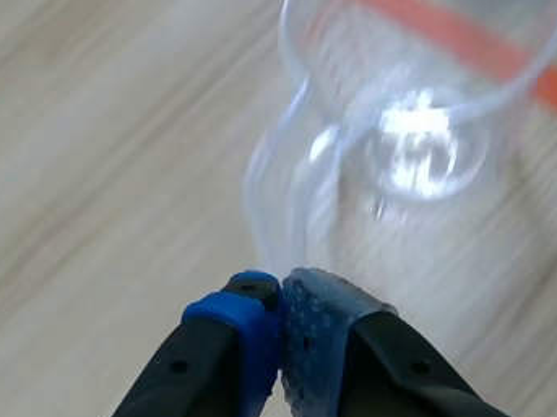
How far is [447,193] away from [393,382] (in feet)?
0.671

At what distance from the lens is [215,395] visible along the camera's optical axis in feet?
0.295

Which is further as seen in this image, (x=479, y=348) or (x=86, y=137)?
(x=86, y=137)

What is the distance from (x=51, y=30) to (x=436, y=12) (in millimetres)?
223

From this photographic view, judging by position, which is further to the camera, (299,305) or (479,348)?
(479,348)

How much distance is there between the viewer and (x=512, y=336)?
0.247 metres

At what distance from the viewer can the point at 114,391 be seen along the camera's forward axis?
10.51 inches

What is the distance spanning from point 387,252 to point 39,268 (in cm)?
16.7

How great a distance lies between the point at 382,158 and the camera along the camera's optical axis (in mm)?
297

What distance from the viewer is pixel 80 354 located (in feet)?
0.916

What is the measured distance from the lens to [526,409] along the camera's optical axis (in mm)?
232

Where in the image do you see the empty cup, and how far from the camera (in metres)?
[421, 81], 0.313 metres

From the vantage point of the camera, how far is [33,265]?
308 mm

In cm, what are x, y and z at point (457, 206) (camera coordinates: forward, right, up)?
(27.8, 7.5, 0.0)

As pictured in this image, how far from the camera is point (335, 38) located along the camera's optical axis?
0.338 meters

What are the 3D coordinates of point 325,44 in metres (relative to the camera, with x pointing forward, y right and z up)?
(0.337, 0.023, 0.083)

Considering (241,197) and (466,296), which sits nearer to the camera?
(466,296)

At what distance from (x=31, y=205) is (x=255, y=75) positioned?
0.441 feet
